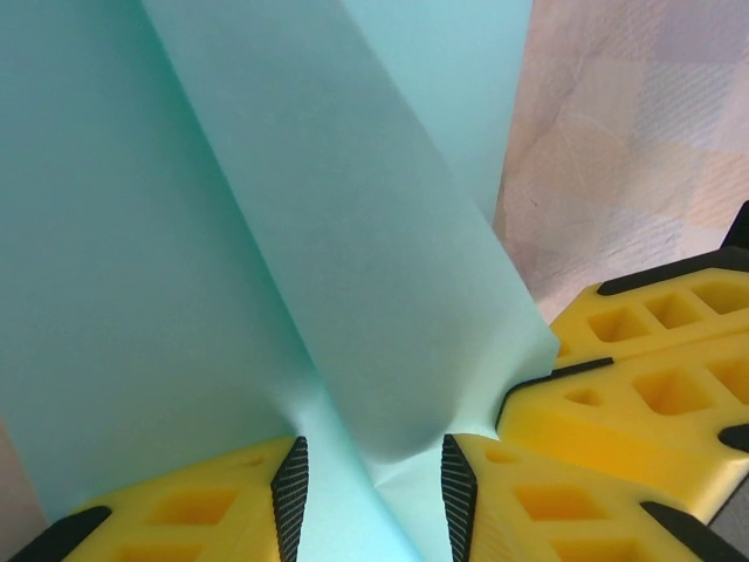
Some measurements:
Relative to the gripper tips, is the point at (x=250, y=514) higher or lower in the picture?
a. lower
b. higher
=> a
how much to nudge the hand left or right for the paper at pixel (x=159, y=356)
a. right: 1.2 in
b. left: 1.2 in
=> b
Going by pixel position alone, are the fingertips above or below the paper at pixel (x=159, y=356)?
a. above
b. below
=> b
